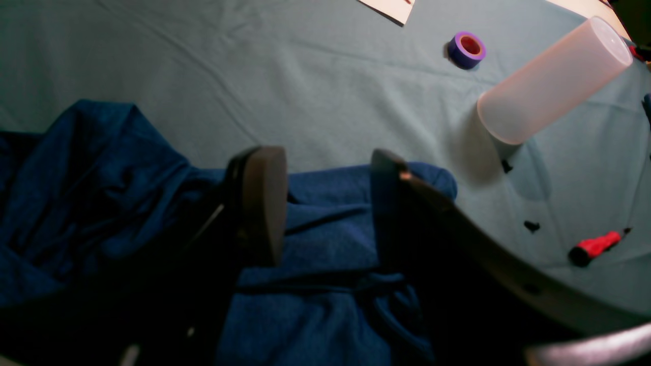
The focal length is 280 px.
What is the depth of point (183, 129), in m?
0.24
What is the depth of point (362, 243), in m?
0.23
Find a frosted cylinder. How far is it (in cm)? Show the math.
Pixel: (552, 84)
Edges: (535, 57), (572, 109)
Size in the image = sqrt((572 - 535)^2 + (109 - 57)^2) = 64 px
True size ≈ 6.9 cm
Depth = focal length * true size / size in the image = 280 * 6.9 / 64 = 30.2 cm
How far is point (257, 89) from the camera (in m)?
0.28
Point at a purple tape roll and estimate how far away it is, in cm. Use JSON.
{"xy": [467, 50], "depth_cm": 39.4}
